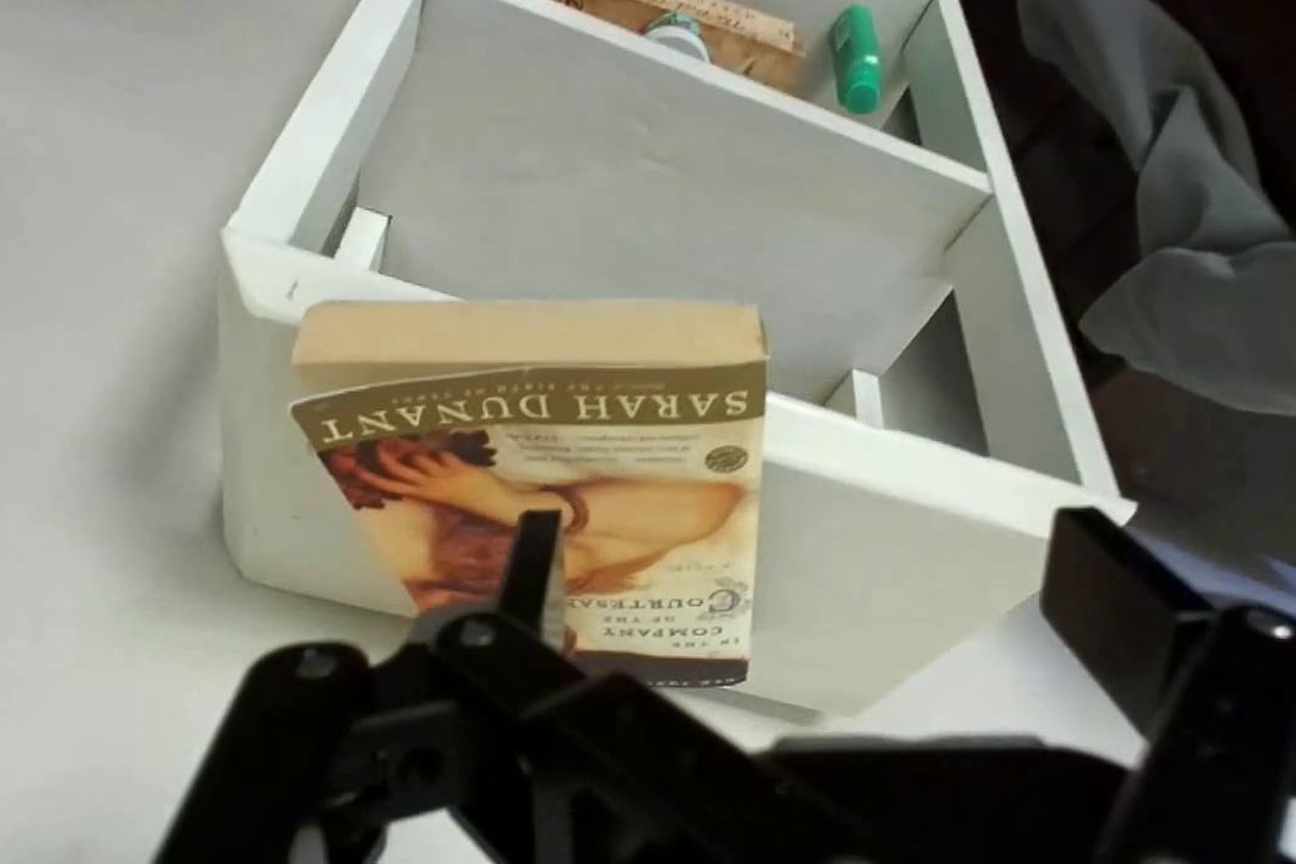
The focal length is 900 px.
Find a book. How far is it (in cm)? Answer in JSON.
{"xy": [485, 429], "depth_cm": 26.3}
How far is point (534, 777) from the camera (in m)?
0.097
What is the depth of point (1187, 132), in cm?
57.5
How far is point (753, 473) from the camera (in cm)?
27.2
